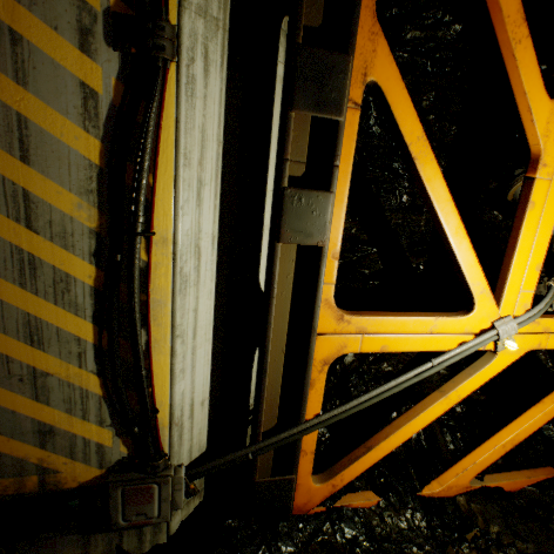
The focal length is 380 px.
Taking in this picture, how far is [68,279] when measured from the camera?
3018 millimetres

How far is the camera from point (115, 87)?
272 centimetres

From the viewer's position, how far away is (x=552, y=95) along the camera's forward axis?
3.45 metres

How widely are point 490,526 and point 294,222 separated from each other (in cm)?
439

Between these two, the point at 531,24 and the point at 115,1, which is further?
the point at 531,24

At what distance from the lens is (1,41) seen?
254 cm

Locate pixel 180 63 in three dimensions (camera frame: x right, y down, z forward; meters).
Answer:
(-0.67, -1.50, 2.73)

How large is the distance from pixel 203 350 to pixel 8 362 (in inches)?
59.3

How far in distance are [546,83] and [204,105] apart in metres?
4.60

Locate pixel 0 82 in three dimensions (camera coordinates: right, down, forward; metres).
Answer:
(-1.78, -1.26, 2.60)

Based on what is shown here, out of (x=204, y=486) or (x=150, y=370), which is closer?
(x=150, y=370)

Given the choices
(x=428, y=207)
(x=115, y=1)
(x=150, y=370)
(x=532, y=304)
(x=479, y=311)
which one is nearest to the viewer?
(x=115, y=1)

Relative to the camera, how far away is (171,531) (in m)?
3.88

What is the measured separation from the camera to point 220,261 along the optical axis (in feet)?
11.7

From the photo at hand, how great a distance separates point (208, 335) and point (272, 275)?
3.01 ft

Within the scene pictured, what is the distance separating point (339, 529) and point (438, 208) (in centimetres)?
365

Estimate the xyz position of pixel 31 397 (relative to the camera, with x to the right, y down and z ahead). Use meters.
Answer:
(-2.00, 0.99, 3.22)

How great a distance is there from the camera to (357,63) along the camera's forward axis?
2.99 m

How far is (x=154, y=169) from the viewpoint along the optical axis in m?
2.88

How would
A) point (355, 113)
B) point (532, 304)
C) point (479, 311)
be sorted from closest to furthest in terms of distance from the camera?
point (355, 113) < point (479, 311) < point (532, 304)

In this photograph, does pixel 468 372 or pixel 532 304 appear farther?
pixel 532 304

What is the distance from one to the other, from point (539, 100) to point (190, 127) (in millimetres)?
3182

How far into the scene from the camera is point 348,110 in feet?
10.1
